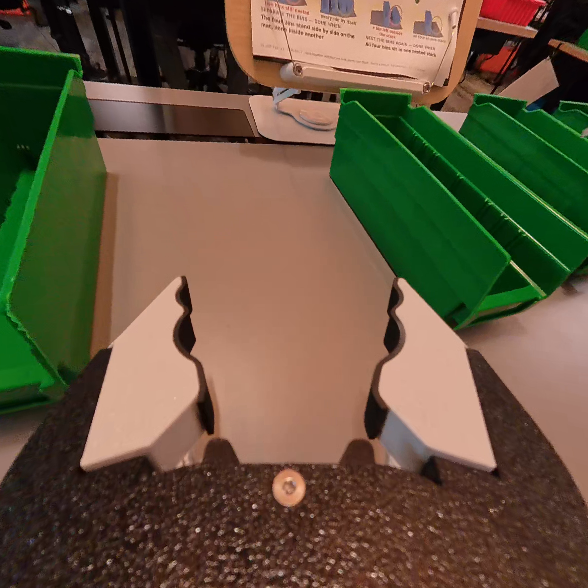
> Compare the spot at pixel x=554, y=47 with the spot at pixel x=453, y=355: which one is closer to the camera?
spot at pixel x=453, y=355
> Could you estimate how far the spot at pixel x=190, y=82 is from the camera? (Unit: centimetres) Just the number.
186.0
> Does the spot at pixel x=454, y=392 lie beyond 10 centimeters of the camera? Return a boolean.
false
